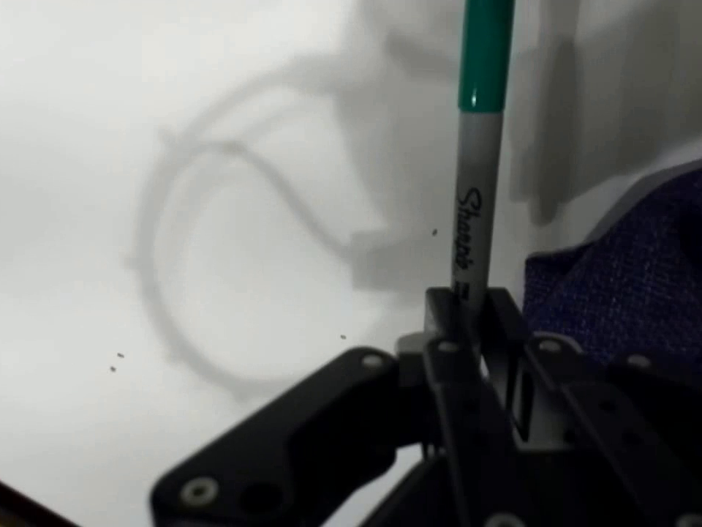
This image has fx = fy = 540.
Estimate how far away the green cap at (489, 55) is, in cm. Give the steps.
Physical span ≈ 1.2 cm
Opposite edges: (460, 53), (508, 57)
Span in pixels = √((508 - 460)² + (57 - 53)²) = 48 px
Depth = focal length · physical span / span in pixels = 540 · 1.2 / 48 = 13.5 cm
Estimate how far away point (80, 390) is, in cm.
28.3
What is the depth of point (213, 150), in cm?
22.7
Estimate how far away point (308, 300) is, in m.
0.257
